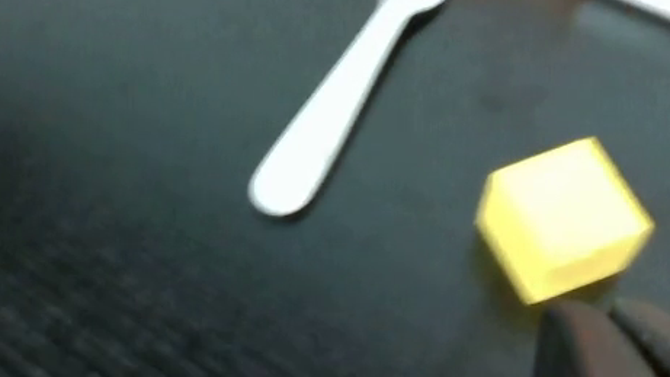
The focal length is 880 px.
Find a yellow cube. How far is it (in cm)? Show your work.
Pixel: (563, 221)
Opposite edges: (532, 158), (594, 282)
Apparent size = sqrt((594 - 532)^2 + (282 - 158)^2) = 139 px
Physical size ≈ 4.8 cm
Distance = focal length * physical size / apparent size = 880 * 4.8 / 139 = 30.4 cm
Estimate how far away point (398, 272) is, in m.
0.309
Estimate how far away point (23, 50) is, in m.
0.377
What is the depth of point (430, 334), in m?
0.297
